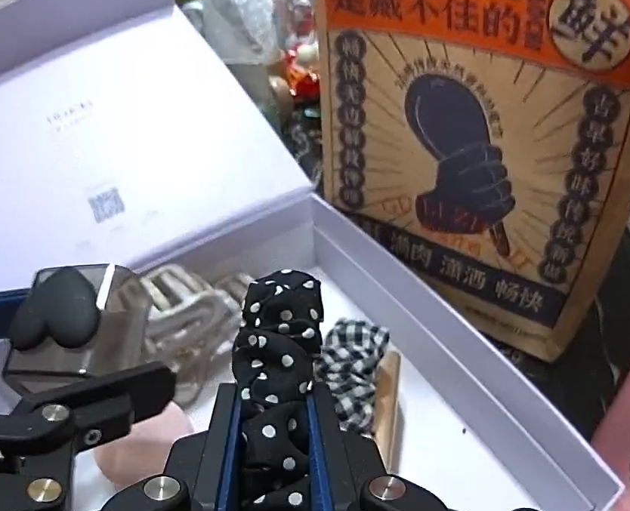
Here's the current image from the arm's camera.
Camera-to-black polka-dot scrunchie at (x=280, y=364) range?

11.2cm

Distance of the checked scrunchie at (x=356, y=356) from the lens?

16.3cm

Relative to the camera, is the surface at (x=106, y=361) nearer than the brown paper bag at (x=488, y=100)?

Yes

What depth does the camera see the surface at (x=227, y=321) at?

24.3cm

